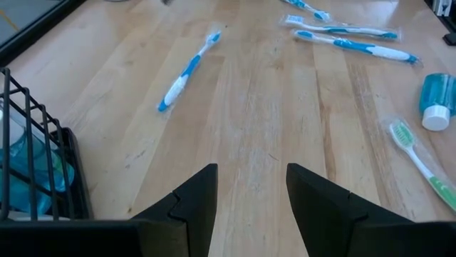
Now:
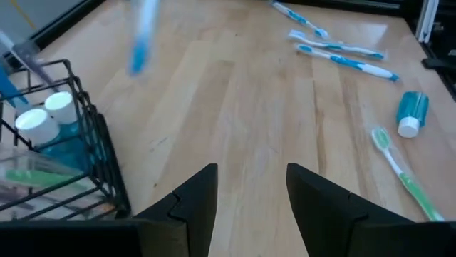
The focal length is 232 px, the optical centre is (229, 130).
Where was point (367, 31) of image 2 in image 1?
[375, 9]
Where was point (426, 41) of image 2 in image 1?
[446, 14]
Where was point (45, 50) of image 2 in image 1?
[16, 60]
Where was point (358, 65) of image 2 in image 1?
[368, 48]
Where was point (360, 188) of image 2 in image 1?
[379, 197]
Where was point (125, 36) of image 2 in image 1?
[104, 38]
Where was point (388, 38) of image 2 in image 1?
[400, 14]
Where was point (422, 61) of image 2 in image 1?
[444, 37]
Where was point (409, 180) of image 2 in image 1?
[443, 186]
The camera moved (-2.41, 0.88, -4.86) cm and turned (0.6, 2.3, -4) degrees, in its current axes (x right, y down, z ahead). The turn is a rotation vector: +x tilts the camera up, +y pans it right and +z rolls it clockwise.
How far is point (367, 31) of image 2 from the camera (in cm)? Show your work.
Same point in image 1: (375, 9)
Lens distortion: small
Without the rotation = (375, 9) rotated by (-0.6, -2.3, 4) degrees = (369, 25)
Disparity in y = 25 - 31 = -6 px, too small to triangulate
Depth ~ 51.2 cm
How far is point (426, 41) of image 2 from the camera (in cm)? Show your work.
Same point in image 1: (446, 14)
Lens distortion: small
Without the rotation = (446, 14) rotated by (-0.6, -2.3, 4) degrees = (435, 36)
Disparity in x = 435 - 426 = 9 px, too small to triangulate
Depth ~ 49.3 cm
